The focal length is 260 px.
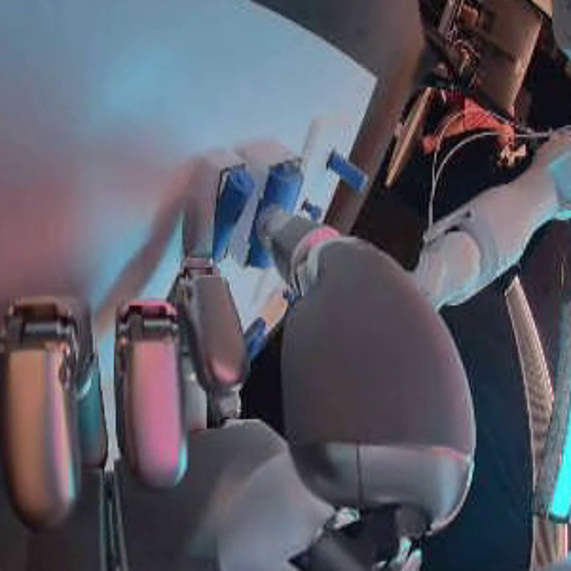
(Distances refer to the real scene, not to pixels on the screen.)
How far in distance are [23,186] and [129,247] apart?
5.7 centimetres

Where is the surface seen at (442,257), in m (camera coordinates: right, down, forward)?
(0.247, -0.033, 0.363)

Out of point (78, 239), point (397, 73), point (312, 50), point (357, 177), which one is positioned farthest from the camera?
point (397, 73)

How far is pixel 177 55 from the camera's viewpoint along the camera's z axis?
0.253 feet

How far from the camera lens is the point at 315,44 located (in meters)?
0.147

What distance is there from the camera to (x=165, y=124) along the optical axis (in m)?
0.090

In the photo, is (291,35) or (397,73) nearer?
(291,35)

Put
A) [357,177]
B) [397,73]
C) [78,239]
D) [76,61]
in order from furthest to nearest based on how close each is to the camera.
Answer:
[397,73] > [357,177] > [78,239] > [76,61]

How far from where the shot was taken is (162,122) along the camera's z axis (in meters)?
0.088

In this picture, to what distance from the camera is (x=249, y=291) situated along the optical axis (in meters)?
0.272

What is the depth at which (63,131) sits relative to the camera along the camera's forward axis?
0.055m

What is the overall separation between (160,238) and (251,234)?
0.061m

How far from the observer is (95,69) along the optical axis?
0.178 ft

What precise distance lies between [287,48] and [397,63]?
341 millimetres

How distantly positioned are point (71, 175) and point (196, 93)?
0.060 metres

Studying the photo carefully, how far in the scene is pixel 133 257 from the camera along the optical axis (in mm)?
111

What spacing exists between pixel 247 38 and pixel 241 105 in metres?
0.029

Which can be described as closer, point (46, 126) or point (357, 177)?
point (46, 126)

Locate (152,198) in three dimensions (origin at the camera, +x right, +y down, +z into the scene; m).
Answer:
(-0.061, -0.033, 0.105)

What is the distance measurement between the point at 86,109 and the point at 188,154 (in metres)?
0.055

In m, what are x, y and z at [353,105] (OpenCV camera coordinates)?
(0.083, -0.163, 0.262)

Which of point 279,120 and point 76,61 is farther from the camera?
point 279,120

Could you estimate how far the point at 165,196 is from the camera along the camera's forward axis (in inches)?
4.38
